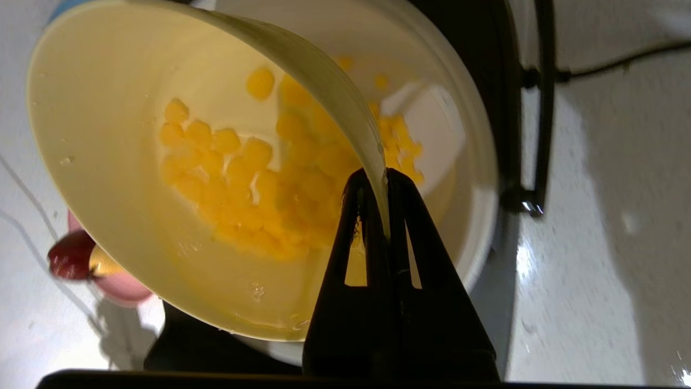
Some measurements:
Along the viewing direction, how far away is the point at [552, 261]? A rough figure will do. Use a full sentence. The camera depth at the point at [552, 261] is 328mm.
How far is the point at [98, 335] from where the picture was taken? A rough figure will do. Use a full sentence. The camera's distance to the point at [98, 335] comes out to 626mm.
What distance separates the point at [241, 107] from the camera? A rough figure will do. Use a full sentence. In camera coordinates, the point at [241, 107] has a depth of 170mm.
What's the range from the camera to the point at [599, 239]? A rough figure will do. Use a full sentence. The point at [599, 239] is at a depth of 309mm.
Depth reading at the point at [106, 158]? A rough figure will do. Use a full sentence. The distance from the camera to the point at [106, 158] is 173mm.
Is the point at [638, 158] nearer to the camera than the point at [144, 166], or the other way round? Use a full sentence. Between the point at [638, 158] and the point at [144, 166], the nearer to the camera turns out to be the point at [144, 166].
